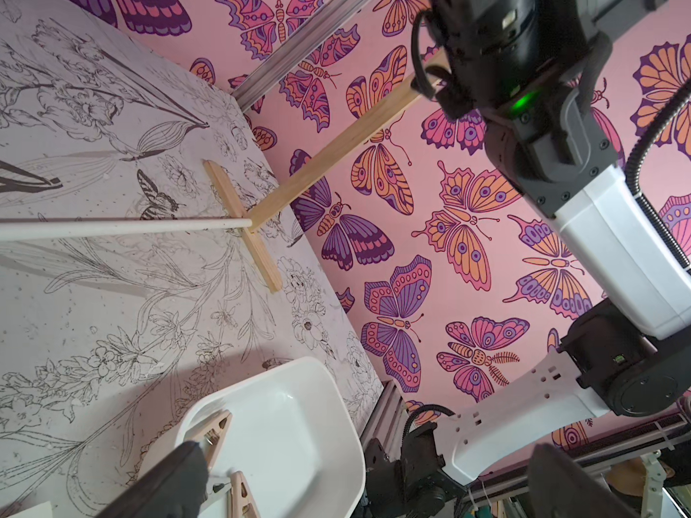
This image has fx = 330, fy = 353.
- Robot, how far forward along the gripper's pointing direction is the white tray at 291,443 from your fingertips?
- Estimated 0.218 meters.
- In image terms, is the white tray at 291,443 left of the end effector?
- Yes.
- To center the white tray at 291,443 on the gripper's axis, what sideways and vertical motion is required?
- Move the gripper 0.098 meters to the left and 0.275 meters down.
